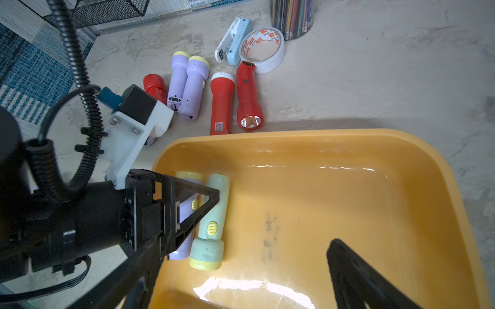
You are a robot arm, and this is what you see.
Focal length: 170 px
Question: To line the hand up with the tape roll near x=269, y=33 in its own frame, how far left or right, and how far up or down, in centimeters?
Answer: The alignment correction needed for the tape roll near x=269, y=33 in gripper coordinates is 4.7 cm to the right and 13.4 cm up.

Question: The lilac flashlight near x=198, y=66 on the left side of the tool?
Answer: yes

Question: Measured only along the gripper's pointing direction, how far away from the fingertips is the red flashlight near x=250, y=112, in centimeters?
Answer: The gripper's remaining advance to be level with the red flashlight near x=250, y=112 is 22.6 cm.

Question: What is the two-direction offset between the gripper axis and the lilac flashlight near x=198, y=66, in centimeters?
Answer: To center the lilac flashlight near x=198, y=66 on the tool axis, the gripper moves 9.8 cm to the left and 7.8 cm up.

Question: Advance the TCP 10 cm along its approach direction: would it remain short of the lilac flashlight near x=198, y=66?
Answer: yes

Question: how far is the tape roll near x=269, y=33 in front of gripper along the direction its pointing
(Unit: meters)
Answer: The approach depth from the fingertips to the tape roll near x=269, y=33 is about 0.365 m.

